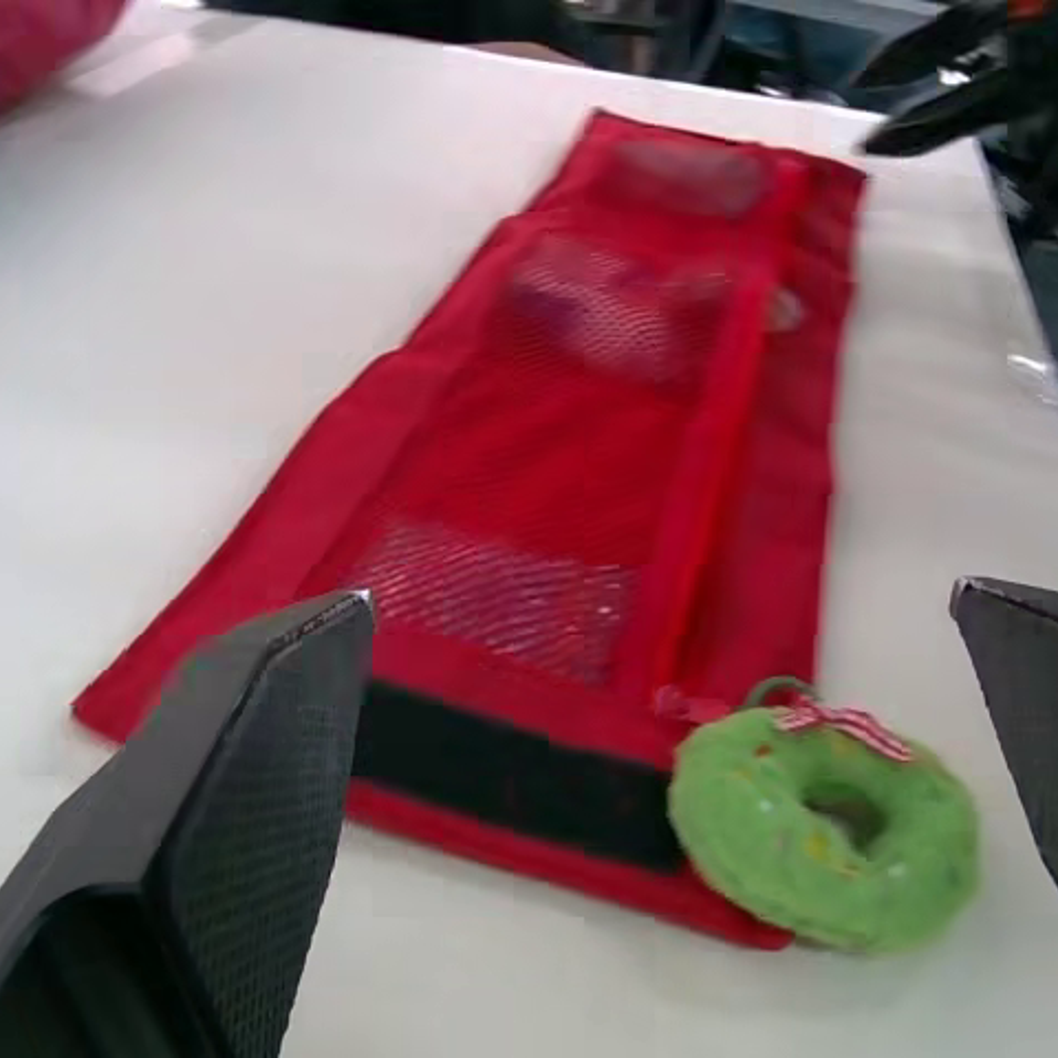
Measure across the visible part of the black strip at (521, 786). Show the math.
True size ≈ 2.4 cm
Edges: (508, 830), (538, 735)
Size in pixels = √((538 - 508)² + (830 - 735)²) = 100 px
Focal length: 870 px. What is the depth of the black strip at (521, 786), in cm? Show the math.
Depth = focal length · true size / size in pixels = 870 · 2.4 / 100 = 20.9 cm
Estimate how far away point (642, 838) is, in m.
0.201
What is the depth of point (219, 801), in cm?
6.3
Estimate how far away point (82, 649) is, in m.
0.218
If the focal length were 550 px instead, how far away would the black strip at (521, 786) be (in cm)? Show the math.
Depth = focal length · true size / size in pixels = 550 · 2.4 / 100 = 13.2 cm
